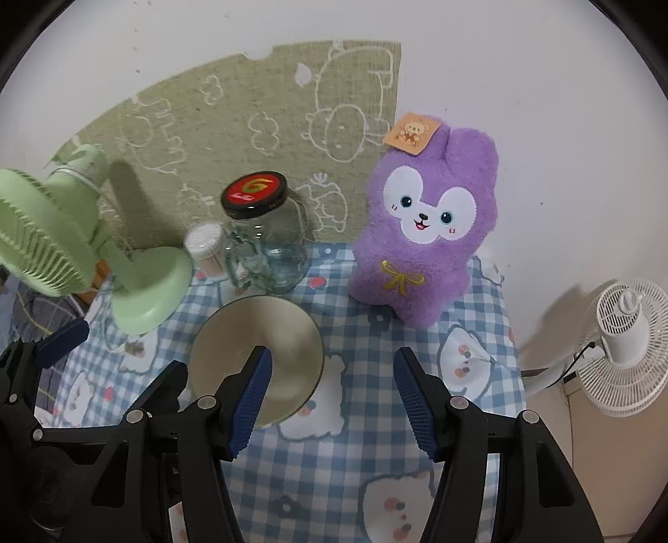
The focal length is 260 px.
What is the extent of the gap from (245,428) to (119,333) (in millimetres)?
380

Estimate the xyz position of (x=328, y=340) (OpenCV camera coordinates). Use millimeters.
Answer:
(-4, 60, 285)

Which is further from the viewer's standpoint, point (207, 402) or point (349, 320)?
point (349, 320)

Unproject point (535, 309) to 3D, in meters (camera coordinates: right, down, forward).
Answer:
(0.466, 0.051, 0.452)

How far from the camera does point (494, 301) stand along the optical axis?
0.977ft

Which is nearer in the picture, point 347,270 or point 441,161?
point 441,161

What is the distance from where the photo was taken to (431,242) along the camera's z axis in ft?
0.720

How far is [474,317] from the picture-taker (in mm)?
288

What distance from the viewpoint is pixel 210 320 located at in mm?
229

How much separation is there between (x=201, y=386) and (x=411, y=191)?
25.6 cm

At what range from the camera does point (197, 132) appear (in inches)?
9.48

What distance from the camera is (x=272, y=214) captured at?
238 mm

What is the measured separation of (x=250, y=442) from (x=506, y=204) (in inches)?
16.59

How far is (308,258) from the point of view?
0.360m

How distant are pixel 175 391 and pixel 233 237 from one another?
0.182 m

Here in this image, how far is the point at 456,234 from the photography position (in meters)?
0.212

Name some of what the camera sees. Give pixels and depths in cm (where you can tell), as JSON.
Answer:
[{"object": "white fan", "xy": [626, 346]}, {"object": "bowl", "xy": [250, 325], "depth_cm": 24.6}, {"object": "purple plush rabbit", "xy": [426, 233], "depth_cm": 21.8}]

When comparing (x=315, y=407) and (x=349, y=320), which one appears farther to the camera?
(x=349, y=320)
